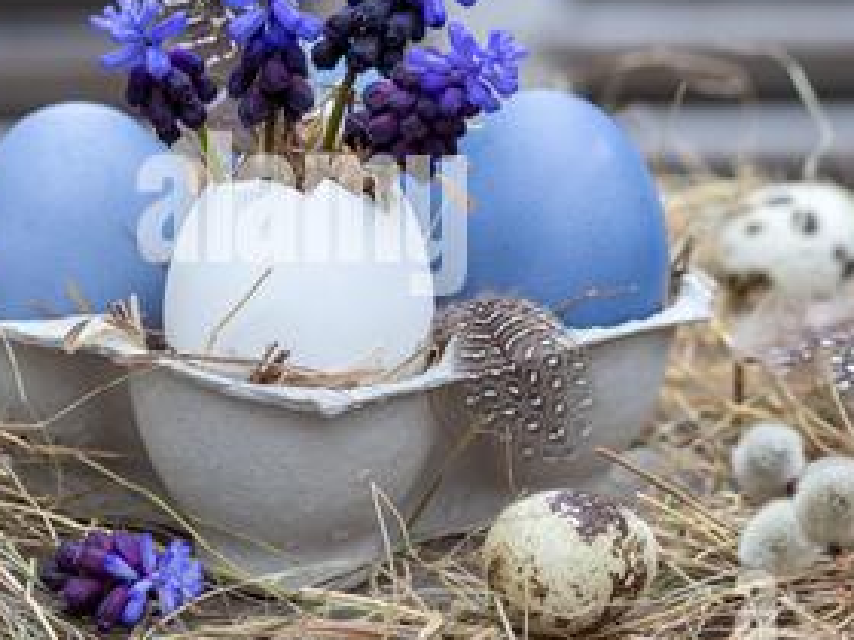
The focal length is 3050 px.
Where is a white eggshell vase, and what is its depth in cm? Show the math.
Position in the image: (300, 278)
Endpoints: (169, 269), (431, 288)
Size in the image = sqrt((431 - 169)**2 + (288 - 269)**2) = 263 px
True size ~ 4.3 cm
Depth = focal length * true size / size in the image = 3050 * 4.3 / 263 = 49.9 cm
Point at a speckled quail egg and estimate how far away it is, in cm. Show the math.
Position in the image: (568, 562)
Endpoints: (486, 565), (657, 556)
Size in the image = sqrt((657 - 486)**2 + (565 - 556)**2) = 171 px
True size ~ 2.7 cm
Depth = focal length * true size / size in the image = 3050 * 2.7 / 171 = 48.2 cm
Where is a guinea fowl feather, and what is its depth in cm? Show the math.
Position in the image: (520, 373)
Endpoints: (465, 303), (577, 446)
Size in the image = sqrt((577 - 465)**2 + (446 - 303)**2) = 182 px
True size ~ 3.0 cm
Depth = focal length * true size / size in the image = 3050 * 3.0 / 182 = 50.3 cm
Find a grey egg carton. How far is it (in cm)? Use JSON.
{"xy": [288, 440], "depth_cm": 49.9}
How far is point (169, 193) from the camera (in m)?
0.538
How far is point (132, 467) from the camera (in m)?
0.545
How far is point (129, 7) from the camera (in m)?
0.503
